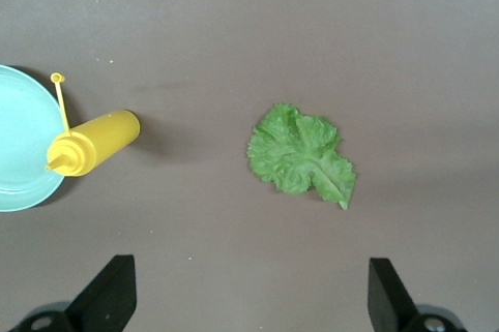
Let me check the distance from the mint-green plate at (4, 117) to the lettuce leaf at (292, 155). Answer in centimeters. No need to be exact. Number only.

39

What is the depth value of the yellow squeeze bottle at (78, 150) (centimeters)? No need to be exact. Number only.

39

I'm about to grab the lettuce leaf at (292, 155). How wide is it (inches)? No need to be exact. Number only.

6

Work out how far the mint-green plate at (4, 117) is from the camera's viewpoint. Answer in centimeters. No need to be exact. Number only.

53

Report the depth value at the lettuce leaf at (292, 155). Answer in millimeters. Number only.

534

